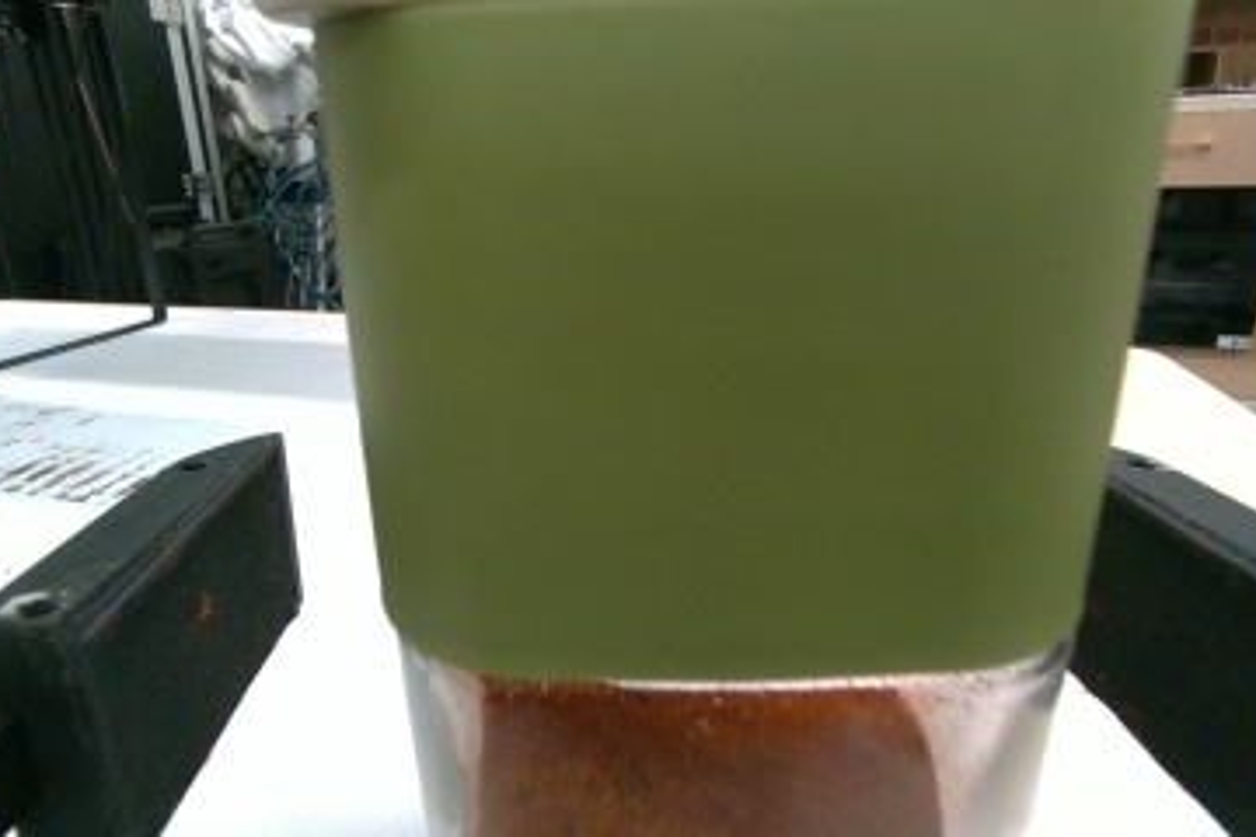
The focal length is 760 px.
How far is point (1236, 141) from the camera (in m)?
1.917
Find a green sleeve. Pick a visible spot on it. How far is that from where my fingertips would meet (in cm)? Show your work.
Where the fingertips would meet: at (641, 461), depth: about 11.2 cm
Green sleeve: at (751, 315), depth: about 4.0 cm
Ahead = object depth - fingertip depth = 4.0 - 11.2 = -7.2 cm
Right of the fingertips: about 0.0 cm
Down from the fingertips: about -1.2 cm
Straight-line distance = sqrt(ahead^2 + right^2 + down^2) = sqrt((-7.2)^2 + 0.0^2 + (-1.2)^2) = 7.3 cm
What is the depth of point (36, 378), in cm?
40.7
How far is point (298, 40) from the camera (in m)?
2.646
